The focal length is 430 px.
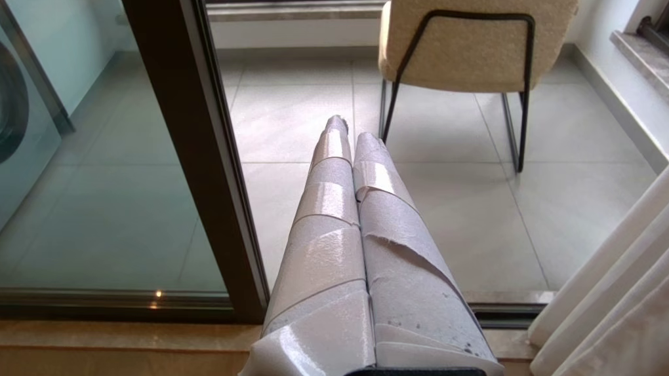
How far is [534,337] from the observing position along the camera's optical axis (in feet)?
3.564

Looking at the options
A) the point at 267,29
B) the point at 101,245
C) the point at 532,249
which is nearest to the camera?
the point at 101,245

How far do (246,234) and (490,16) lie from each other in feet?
2.696

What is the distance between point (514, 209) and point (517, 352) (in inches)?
20.43

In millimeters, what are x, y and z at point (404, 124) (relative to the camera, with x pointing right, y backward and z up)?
(280, -1767, 262)

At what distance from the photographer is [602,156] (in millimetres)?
1611

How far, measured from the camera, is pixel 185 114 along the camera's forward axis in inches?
25.26

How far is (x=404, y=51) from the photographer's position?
129.1cm

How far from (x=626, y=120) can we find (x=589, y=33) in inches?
18.62

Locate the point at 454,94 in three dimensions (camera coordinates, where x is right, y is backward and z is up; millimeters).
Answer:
(512, -1871, 405)

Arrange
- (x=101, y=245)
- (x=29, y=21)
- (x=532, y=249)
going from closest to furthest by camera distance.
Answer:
(x=29, y=21), (x=101, y=245), (x=532, y=249)

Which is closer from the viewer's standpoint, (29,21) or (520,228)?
(29,21)

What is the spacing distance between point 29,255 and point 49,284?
0.142 metres

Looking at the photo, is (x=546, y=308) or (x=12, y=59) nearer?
(x=12, y=59)

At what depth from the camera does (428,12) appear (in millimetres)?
1148

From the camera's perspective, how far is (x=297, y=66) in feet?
6.832

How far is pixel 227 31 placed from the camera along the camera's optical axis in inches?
81.56

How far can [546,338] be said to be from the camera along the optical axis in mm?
1055

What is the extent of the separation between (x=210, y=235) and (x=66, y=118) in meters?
0.342

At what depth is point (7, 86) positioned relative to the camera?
24.63 inches

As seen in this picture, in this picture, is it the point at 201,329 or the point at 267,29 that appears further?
the point at 267,29

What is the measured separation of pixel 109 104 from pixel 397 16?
838 millimetres

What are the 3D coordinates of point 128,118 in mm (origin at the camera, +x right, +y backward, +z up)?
(-332, -665, 112)
